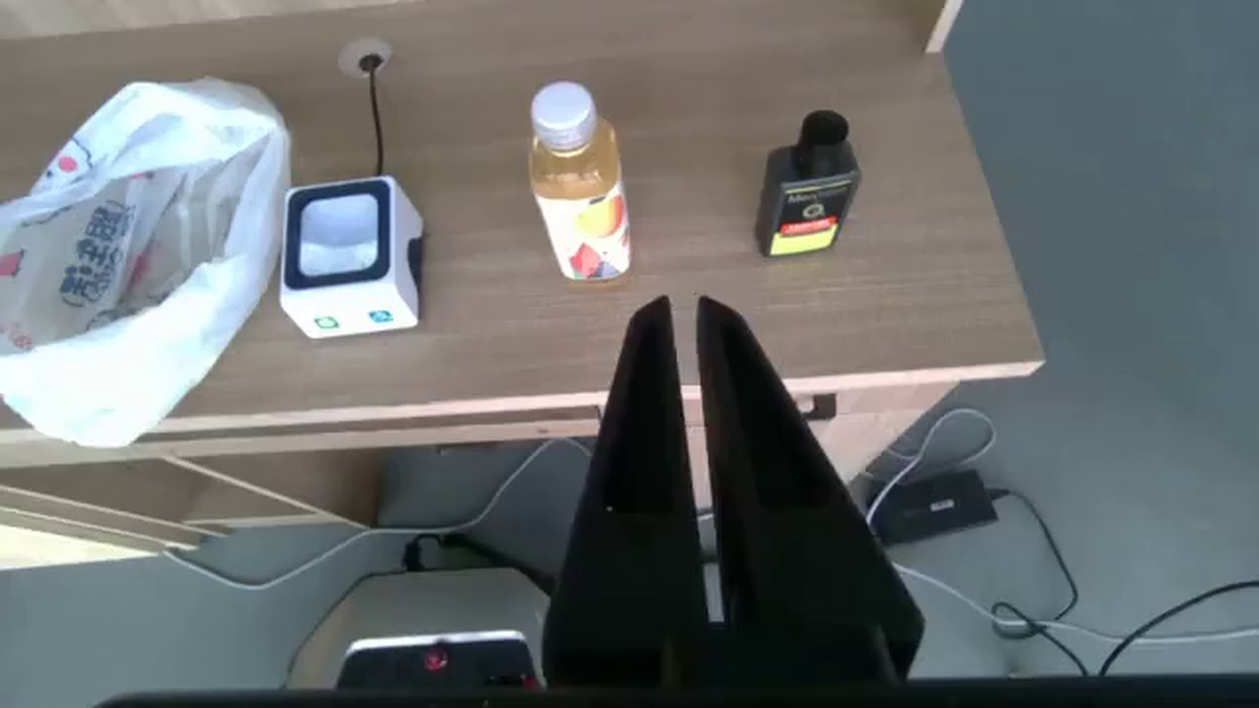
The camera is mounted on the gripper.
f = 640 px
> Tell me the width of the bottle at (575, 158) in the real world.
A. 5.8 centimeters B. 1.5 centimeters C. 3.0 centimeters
A
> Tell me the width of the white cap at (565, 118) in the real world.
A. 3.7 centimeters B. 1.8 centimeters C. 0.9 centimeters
A
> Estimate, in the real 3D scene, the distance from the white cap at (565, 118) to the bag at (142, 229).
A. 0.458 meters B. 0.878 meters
A
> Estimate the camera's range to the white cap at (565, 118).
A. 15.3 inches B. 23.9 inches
A
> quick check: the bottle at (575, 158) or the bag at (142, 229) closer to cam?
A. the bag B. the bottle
B
